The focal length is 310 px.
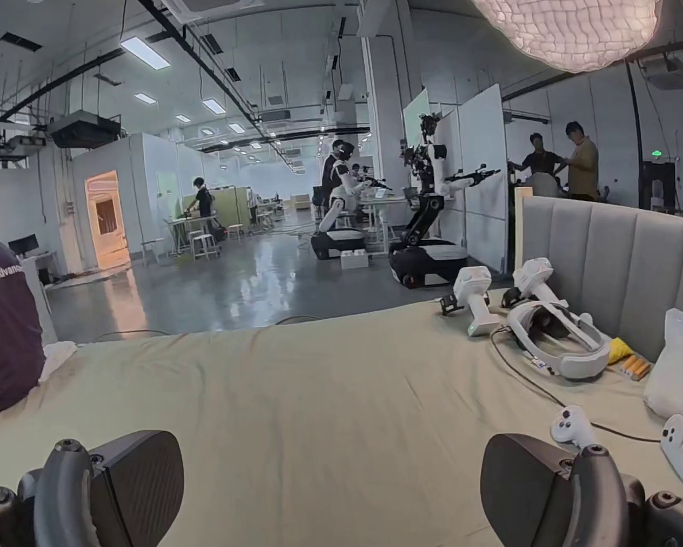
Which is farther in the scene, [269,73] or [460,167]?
[269,73]

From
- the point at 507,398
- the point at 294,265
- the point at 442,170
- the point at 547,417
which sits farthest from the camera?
the point at 294,265

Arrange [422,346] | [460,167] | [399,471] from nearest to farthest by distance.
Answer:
[399,471] < [422,346] < [460,167]

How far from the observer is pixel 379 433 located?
0.483 m

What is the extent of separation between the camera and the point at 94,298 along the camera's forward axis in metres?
3.677

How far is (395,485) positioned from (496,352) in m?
0.453

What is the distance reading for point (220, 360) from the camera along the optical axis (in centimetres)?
77.8

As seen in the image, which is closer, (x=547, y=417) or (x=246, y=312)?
(x=547, y=417)

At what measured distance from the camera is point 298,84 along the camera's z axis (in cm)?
676.4

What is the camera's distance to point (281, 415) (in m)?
0.548

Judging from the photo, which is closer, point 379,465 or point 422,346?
point 379,465

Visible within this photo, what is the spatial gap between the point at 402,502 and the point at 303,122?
7.791m

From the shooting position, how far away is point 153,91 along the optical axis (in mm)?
5472

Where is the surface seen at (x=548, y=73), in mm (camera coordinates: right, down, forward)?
(4826, -4752, 5133)

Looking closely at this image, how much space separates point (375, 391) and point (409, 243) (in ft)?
7.340

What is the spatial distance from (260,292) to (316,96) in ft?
19.468

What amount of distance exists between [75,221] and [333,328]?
25.531 ft

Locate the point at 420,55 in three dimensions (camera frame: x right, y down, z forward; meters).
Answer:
(1.763, -4.903, 5.666)

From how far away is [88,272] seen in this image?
543.3cm

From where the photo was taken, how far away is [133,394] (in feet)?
2.018

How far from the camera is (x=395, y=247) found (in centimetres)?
280.4

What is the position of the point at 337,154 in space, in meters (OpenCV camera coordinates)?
(-0.045, -1.638, 4.037)

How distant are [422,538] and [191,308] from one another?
311.2cm
